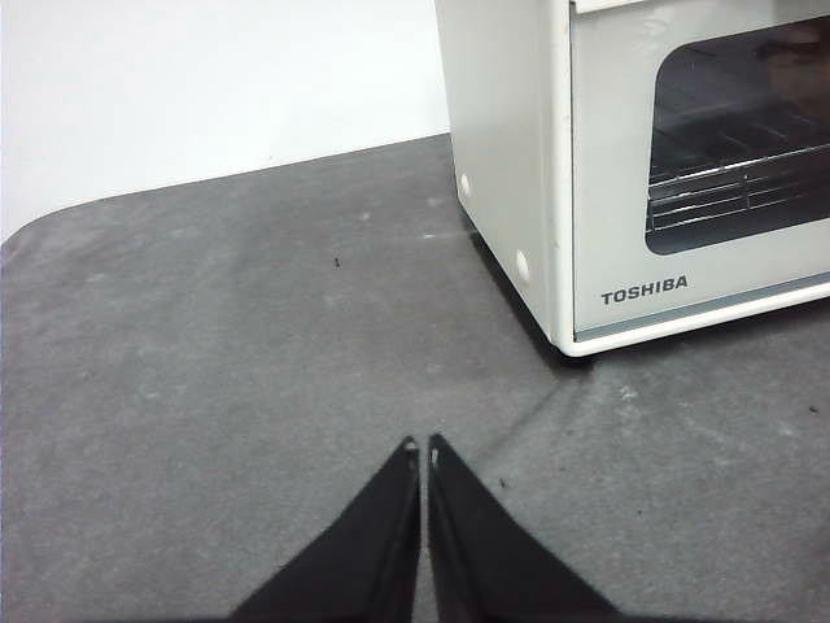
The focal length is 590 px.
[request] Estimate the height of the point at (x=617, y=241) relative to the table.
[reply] Roughly 83 mm
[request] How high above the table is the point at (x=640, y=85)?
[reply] Roughly 147 mm
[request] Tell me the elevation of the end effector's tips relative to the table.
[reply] Roughly 114 mm
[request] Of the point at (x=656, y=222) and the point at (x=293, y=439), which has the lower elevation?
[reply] The point at (x=293, y=439)
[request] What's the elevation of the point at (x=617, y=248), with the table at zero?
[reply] Roughly 80 mm
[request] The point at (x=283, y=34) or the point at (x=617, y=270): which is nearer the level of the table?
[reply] The point at (x=617, y=270)
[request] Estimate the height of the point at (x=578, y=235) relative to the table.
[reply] Roughly 90 mm
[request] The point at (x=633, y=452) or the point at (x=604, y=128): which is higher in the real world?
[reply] The point at (x=604, y=128)
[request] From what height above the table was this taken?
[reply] Roughly 209 mm
